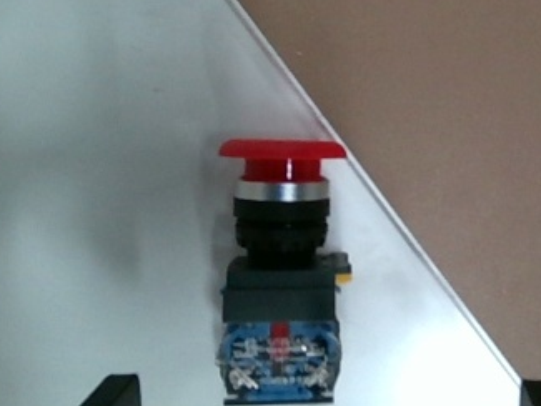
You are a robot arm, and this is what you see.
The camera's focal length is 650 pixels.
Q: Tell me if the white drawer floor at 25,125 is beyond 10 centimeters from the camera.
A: Yes
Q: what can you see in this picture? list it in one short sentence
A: there's a red mushroom-style push button with a black and blue body, a white surface, a brown surface and dark gripper tips at the bottom edge.
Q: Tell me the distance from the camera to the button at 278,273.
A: Approx. 19.7 centimeters
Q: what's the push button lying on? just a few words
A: a shiny white surface
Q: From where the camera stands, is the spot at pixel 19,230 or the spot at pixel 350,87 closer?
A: The spot at pixel 19,230
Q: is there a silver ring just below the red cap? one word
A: yes
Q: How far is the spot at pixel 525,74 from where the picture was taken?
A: Approx. 34.4 centimeters
